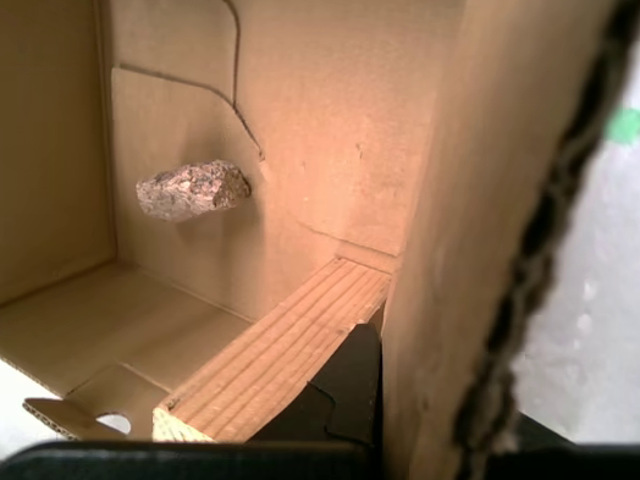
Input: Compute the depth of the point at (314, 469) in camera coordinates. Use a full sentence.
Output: The image puts the point at (314, 469) at a depth of 34 mm.
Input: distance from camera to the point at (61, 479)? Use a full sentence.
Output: The point at (61, 479) lies at roughly 36 mm from the camera.
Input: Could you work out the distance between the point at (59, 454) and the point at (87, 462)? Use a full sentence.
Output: Taking depth into account, the point at (59, 454) and the point at (87, 462) are 2 mm apart.
